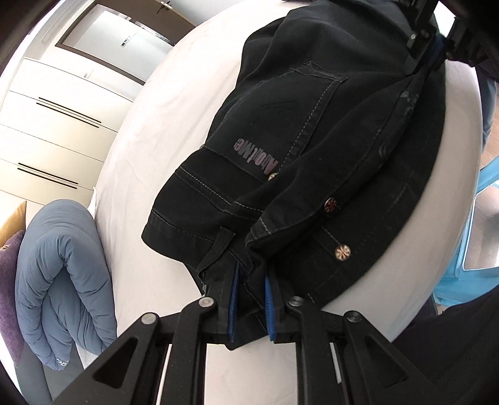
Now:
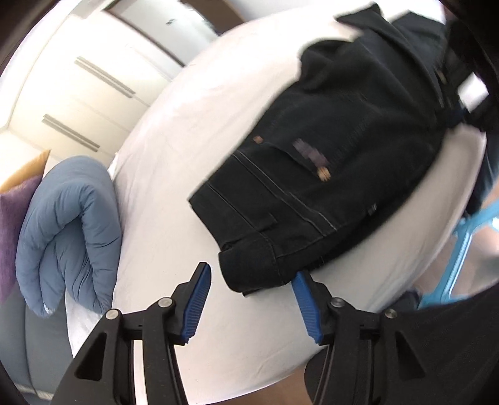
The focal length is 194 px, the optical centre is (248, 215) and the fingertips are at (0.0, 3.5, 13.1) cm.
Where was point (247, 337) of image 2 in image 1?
[249, 387]
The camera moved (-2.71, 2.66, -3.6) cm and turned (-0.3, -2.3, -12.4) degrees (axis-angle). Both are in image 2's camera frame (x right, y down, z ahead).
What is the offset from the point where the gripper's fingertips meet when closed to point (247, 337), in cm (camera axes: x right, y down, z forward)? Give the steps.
Same point in image 1: (249, 387)
Lens distortion: too large to triangulate
Estimated depth ≈ 18.1 cm
Right of the camera ≈ -0.1 cm
Down from the camera ≈ 13.4 cm
From the fingertips = (right, down, depth) − fingertips = (-0.1, 13.4, 18.1) − (0.0, 3.5, 13.1) = (-0.1, 9.9, 5.0) cm
Is that point where the fingertips would close? no
